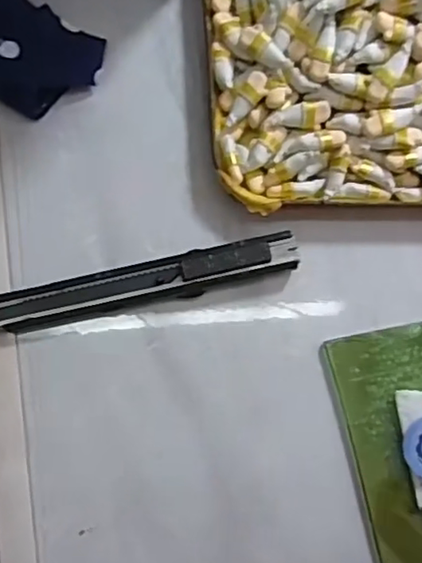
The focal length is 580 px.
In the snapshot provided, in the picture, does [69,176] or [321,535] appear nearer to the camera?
[321,535]

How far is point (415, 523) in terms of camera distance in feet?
0.713

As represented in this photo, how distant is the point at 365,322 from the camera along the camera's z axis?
0.237m

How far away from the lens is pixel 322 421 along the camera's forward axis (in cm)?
23.2

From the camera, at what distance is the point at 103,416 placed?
0.226 m

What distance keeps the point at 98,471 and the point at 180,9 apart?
0.618ft

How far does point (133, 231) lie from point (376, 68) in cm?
10.9

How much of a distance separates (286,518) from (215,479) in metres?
0.034

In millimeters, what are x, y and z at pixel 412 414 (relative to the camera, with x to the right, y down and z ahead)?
(82, 54, 226)

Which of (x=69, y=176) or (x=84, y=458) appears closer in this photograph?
(x=84, y=458)

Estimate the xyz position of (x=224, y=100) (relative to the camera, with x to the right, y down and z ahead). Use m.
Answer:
(0.006, -0.068, 0.246)

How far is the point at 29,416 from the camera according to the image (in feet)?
0.737

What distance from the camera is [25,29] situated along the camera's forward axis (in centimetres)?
24.6

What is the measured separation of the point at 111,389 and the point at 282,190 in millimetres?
103

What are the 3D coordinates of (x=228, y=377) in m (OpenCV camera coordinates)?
(0.007, 0.040, 0.231)

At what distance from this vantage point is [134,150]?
0.248 meters

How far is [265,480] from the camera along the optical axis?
0.224 m

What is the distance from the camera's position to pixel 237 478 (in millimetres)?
223

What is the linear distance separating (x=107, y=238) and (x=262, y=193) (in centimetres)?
6.4

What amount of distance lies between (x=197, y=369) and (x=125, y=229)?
0.064 meters

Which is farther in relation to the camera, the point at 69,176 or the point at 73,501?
the point at 69,176
